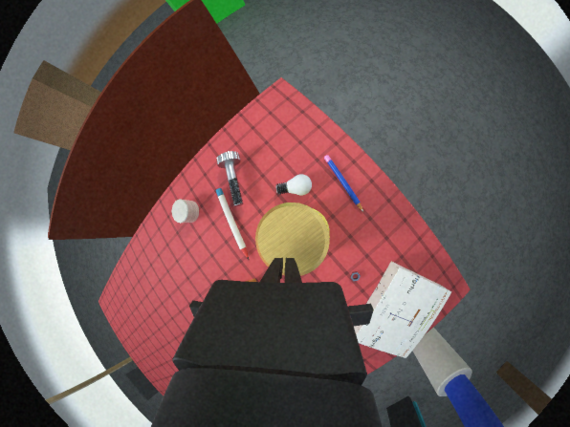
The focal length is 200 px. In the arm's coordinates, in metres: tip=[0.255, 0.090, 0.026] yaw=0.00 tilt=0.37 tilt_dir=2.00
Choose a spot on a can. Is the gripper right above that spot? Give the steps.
Can: pixel (294, 236)
Going straight down, the gripper lands at: (293, 251)
Offset right in the image ~ 0.000 m
Offset up in the image ~ 0.015 m
Image right, in the arm's axes = (cos(yaw), sin(yaw)) = (cos(0.00), sin(0.00)) = (1.000, 0.000)
Image up, in the arm's axes = (-sin(yaw), cos(yaw)) = (0.000, 1.000)
Move = offset right * image right + offset up * image up = 0.000 * (1.000, 0.000) + 0.015 * (0.000, 1.000) = (0.000, 0.015) m
Goal = tip + move = (0.255, 0.090) + (0.000, 0.015) = (0.255, 0.105) m
Length of the move = sqrt(0.000**2 + 0.015**2) = 0.015 m
Lined up (within 0.02 m)? 0.015 < 0.02, so yes
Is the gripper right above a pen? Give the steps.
Pen: pixel (343, 181)
Going straight down, the gripper lands at: (293, 251)
Offset right in the image ~ 0.056 m
Offset up in the image ~ 0.083 m
Image right, in the arm's axes = (cos(yaw), sin(yaw)) = (cos(0.00), sin(0.00)) = (1.000, 0.000)
Image up, in the arm's axes = (-sin(yaw), cos(yaw)) = (0.000, 1.000)
Move = offset right * image right + offset up * image up = 0.056 * (1.000, 0.000) + 0.083 * (0.000, 1.000) = (0.056, 0.083) m
Goal = tip + move = (0.255, 0.090) + (0.056, 0.083) = (0.311, 0.173) m
Length of the move = sqrt(0.056**2 + 0.083**2) = 0.100 m
Lined up (within 0.02 m)? 0.100 >= 0.02, so no
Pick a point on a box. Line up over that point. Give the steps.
Box: pixel (402, 310)
Going straight down, the gripper lands at: (293, 251)
Offset right in the image ~ 0.138 m
Offset up in the image ~ -0.104 m
Image right, in the arm's axes = (cos(yaw), sin(yaw)) = (cos(0.00), sin(0.00)) = (1.000, 0.000)
Image up, in the arm's axes = (-sin(yaw), cos(yaw)) = (0.000, 1.000)
Move = offset right * image right + offset up * image up = 0.138 * (1.000, 0.000) + (-0.104) * (0.000, 1.000) = (0.138, -0.104) m
Goal = tip + move = (0.255, 0.090) + (0.138, -0.104) = (0.393, -0.014) m
Length of the move = sqrt(0.138**2 + (-0.104)**2) = 0.173 m
Already lined up (within 0.02 m)? 0.173 >= 0.02, so no
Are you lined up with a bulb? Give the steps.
Bulb: pixel (295, 185)
Going straight down, the gripper lands at: (293, 251)
Offset right in the image ~ -0.011 m
Offset up in the image ~ 0.076 m
Image right, in the arm's axes = (cos(yaw), sin(yaw)) = (cos(0.00), sin(0.00)) = (1.000, 0.000)
Image up, in the arm's axes = (-sin(yaw), cos(yaw)) = (0.000, 1.000)
Move = offset right * image right + offset up * image up = -0.011 * (1.000, 0.000) + 0.076 * (0.000, 1.000) = (-0.011, 0.076) m
Goal = tip + move = (0.255, 0.090) + (-0.011, 0.076) = (0.244, 0.166) m
Length of the move = sqrt((-0.011)**2 + 0.076**2) = 0.077 m
Lined up (within 0.02 m)? 0.077 >= 0.02, so no
